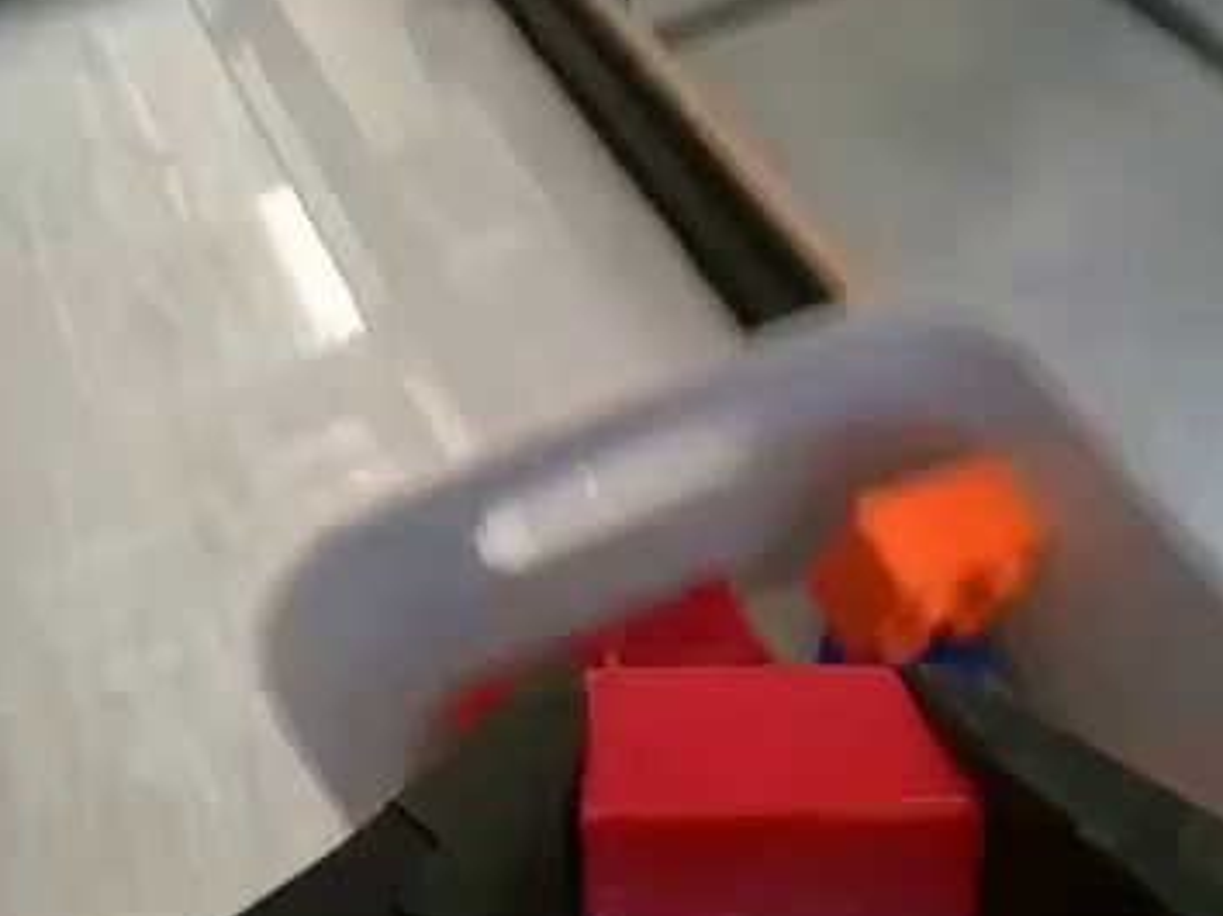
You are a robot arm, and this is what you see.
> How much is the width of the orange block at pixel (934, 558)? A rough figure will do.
4 centimeters
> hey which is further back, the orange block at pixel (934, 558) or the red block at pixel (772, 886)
The orange block
